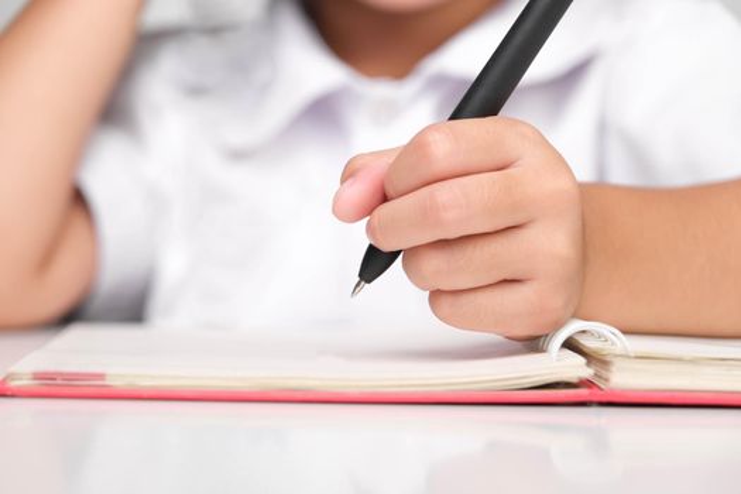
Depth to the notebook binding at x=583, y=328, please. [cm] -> 42.8
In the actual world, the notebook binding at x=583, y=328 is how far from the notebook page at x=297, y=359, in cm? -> 7.9
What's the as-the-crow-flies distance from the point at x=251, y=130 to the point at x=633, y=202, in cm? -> 21.6
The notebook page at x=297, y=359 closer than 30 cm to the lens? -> no
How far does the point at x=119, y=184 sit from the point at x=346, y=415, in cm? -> 25.8
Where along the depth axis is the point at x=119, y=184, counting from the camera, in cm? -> 63.3
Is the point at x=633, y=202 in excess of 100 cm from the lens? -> no
